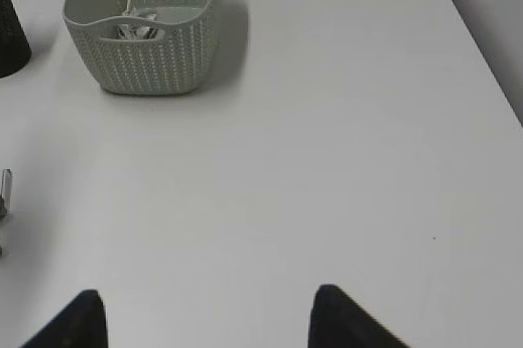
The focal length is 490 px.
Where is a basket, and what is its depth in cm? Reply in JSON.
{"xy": [168, 64], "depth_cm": 49.0}
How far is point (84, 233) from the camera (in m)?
0.422
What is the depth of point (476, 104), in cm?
48.3
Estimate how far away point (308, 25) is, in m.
0.588
